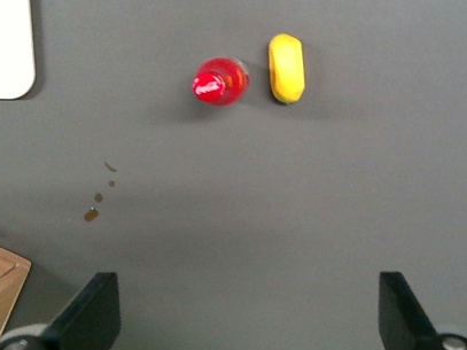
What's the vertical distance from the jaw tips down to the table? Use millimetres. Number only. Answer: 430
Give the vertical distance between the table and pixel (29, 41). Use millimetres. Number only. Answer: 0
